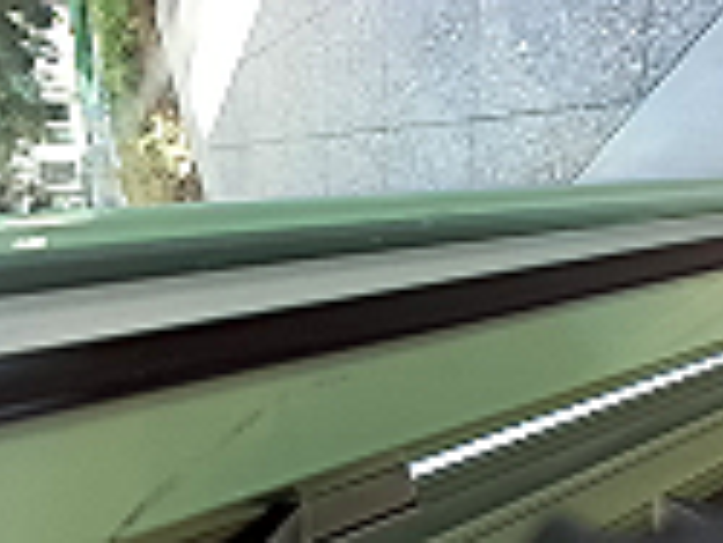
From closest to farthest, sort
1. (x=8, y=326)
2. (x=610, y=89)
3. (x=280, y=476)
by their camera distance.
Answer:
(x=8, y=326)
(x=280, y=476)
(x=610, y=89)

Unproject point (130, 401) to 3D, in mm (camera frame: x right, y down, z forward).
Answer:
(-63, 36, 149)

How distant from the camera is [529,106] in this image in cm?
122.4

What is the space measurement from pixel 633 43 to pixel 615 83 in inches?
3.21

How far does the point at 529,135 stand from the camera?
124.4cm

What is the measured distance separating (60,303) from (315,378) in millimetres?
75

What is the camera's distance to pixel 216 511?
0.581 ft

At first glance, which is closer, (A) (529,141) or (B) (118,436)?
(B) (118,436)

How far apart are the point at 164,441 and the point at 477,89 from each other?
4.378ft

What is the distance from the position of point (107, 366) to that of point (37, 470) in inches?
1.25

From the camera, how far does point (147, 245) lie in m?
0.171

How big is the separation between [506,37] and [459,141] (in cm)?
28.7

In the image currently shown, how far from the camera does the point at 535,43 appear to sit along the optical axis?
1.177 metres

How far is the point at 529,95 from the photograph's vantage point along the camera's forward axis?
1221mm

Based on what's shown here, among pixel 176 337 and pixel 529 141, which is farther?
pixel 529 141

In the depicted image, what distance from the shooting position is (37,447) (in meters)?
0.142

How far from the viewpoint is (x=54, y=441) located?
14.4 cm

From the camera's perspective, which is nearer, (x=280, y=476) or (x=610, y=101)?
(x=280, y=476)

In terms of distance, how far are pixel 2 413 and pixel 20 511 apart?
0.106ft

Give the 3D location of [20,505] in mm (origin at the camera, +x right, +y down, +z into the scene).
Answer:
(-89, 62, 146)

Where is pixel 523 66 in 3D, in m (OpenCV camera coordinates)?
(0.386, -0.491, 1.215)

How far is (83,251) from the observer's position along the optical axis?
165mm

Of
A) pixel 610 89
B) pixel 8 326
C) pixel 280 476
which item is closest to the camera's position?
pixel 8 326
